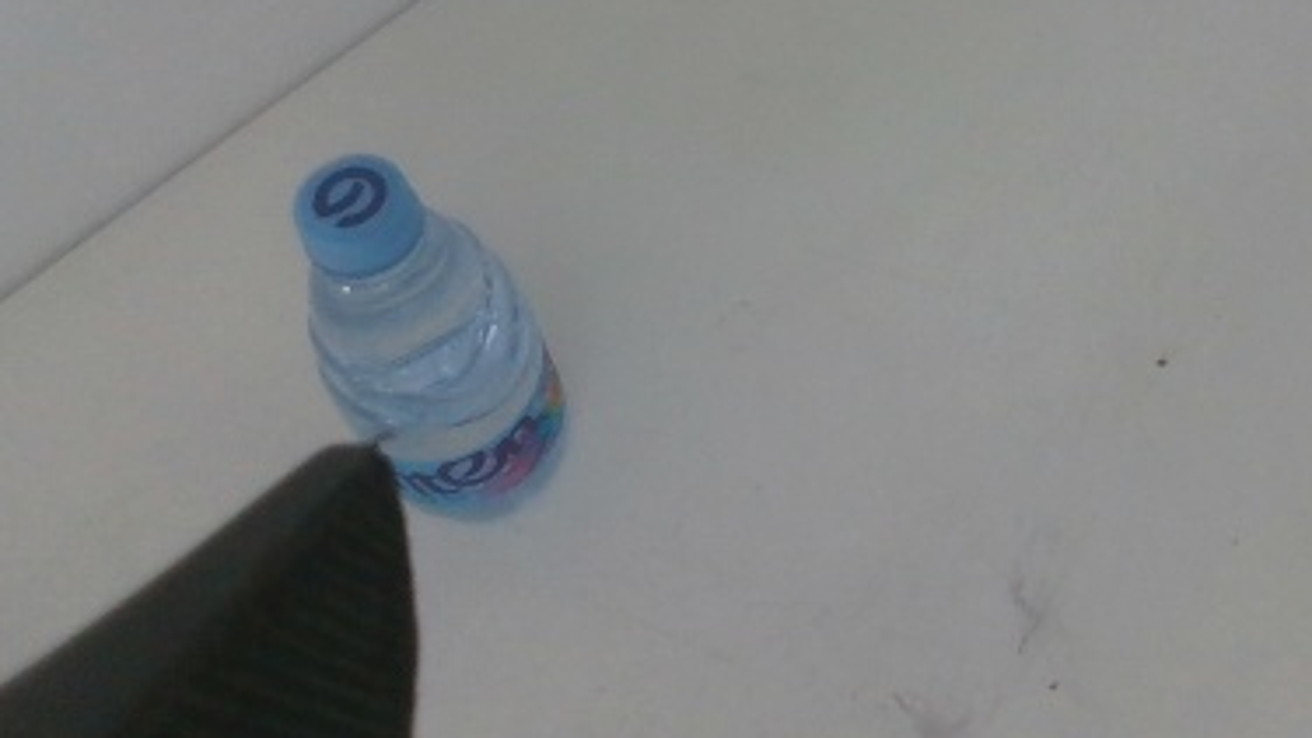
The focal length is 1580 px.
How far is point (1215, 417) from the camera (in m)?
0.563
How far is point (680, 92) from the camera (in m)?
0.658
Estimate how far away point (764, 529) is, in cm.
54.7
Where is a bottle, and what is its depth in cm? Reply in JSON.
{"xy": [439, 372], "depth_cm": 47.4}
